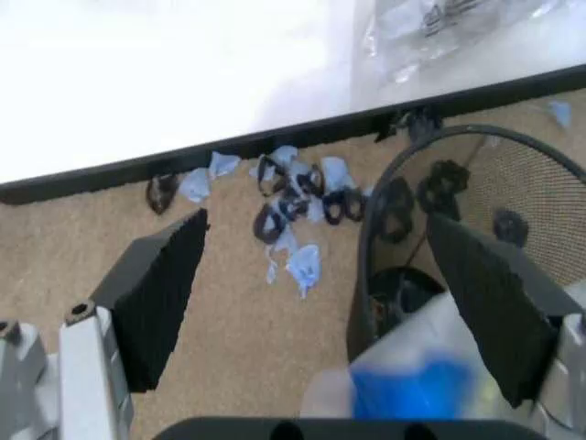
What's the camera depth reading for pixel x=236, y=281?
52.0 centimetres
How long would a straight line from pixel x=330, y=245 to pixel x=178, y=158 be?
30.8 centimetres
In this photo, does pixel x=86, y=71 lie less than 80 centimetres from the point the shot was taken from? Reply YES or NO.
YES
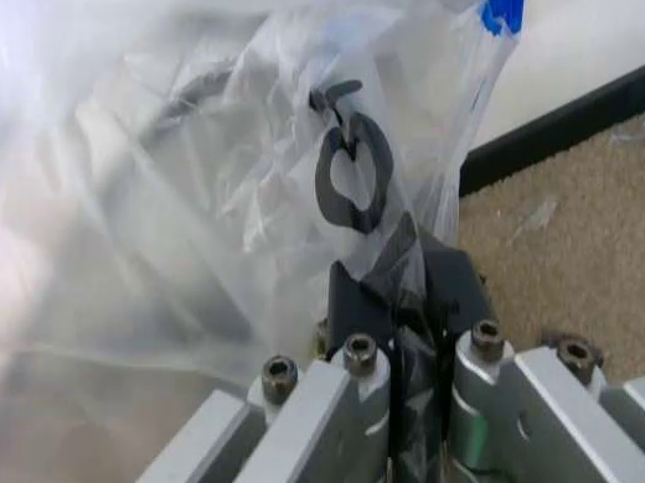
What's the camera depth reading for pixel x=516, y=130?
46.8 centimetres
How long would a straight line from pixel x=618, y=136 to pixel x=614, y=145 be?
1.0 centimetres
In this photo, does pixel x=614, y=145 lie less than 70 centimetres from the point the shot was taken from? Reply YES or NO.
YES
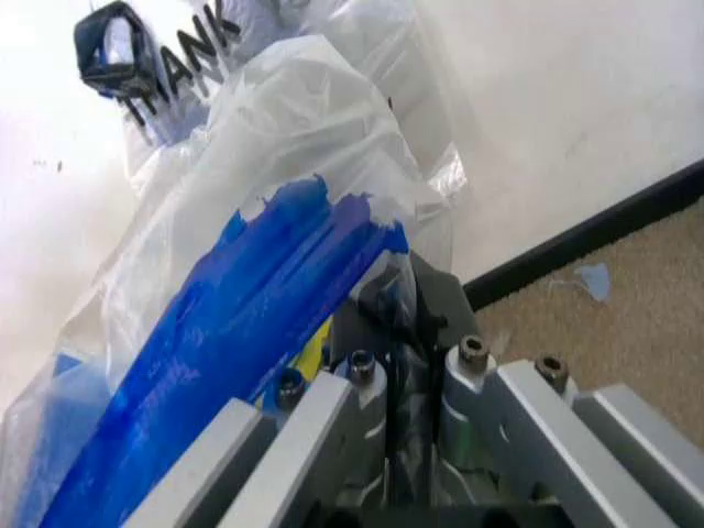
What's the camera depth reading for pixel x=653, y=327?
45.4 centimetres
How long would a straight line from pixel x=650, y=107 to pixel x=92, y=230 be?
71.5 centimetres
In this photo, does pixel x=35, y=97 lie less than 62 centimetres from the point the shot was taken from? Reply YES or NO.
YES
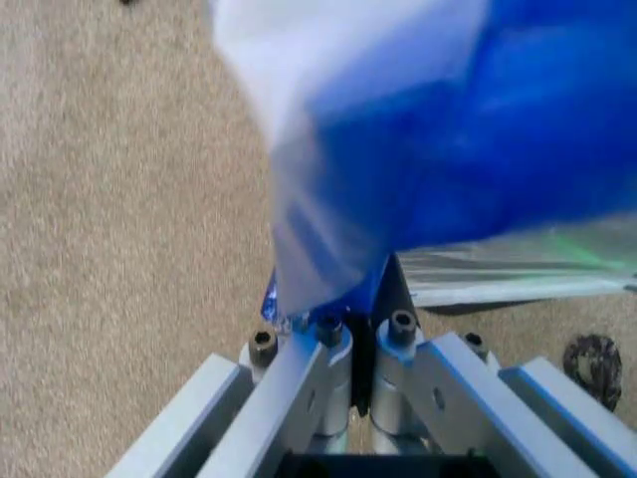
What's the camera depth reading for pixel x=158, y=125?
40.5 centimetres
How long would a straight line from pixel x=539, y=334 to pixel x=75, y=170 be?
57.5 centimetres
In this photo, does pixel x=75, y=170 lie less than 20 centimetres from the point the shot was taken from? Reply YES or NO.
NO
